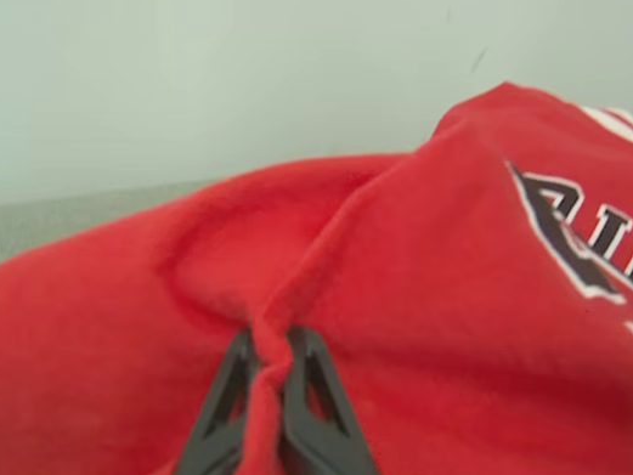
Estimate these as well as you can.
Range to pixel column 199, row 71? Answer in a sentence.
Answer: Its depth is about 43.3 centimetres.
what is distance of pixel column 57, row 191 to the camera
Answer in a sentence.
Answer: It's 43.7 centimetres away.
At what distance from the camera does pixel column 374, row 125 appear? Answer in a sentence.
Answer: It's about 49.3 centimetres away.
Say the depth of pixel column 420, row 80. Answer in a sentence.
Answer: I'd say 48.7 centimetres.
